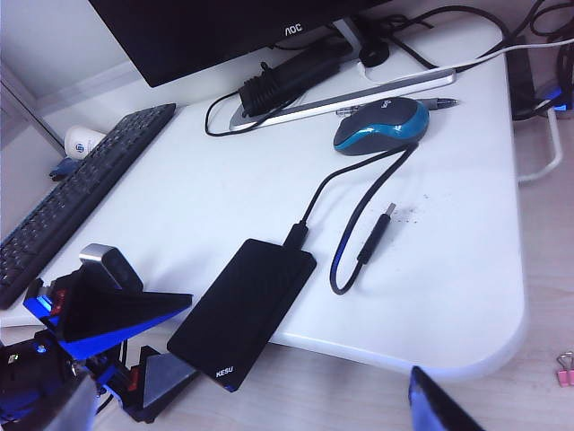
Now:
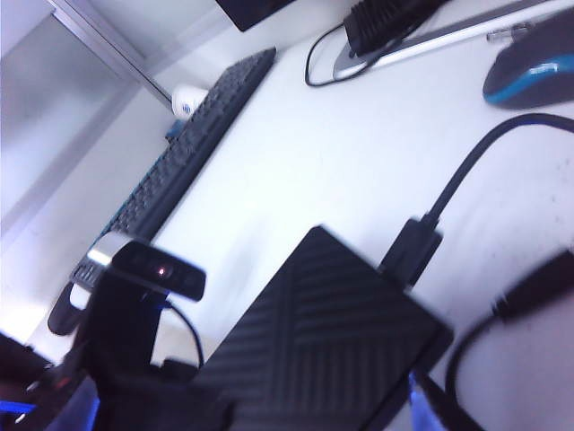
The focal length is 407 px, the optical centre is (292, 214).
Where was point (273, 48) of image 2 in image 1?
[174, 104]
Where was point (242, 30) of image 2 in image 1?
[151, 87]
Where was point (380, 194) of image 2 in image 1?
[269, 206]
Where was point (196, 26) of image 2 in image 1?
[100, 77]
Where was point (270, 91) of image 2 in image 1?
[172, 137]
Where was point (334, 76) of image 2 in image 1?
[231, 129]
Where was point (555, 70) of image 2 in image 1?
[371, 131]
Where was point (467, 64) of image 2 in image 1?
[324, 128]
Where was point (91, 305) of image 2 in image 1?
moved
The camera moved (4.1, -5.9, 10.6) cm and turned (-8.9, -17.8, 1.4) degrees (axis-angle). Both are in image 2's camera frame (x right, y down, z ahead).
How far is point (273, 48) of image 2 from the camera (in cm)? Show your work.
In image 1: (174, 104)
Lens distortion: small
Corrected for the turn = (174, 104) rotated by (8.9, 17.8, -1.4) degrees = (298, 40)
Disparity in x = 298 - 273 = 25 px
Pixels from centre = 298 - 292 = 6 px
Depth = (focal length × move right - pixels from centre × move ahead) / disparity = (407 × 4.1 - 6 × 10.6) / 25 = (1668.7 - 63.6) / 25 = 1605.1 / 25 = 64.2 cm
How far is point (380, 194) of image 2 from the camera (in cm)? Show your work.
In image 1: (269, 206)
Lens distortion: small
Corrected for the turn = (269, 206) rotated by (8.9, 17.8, -1.4) degrees = (398, 139)
Disparity in y = 139 - 194 = -55 px
Pixels from centre = 139 - 214 = -75 px
Depth = (focal length × move down - pixels from centre × move ahead) / disparity = (407 × (-5.9) - (-75) × 10.6) / (-55) = (-2401.3 - (-795)) / (-55) = -1606.3 / (-55) = 29.2 cm
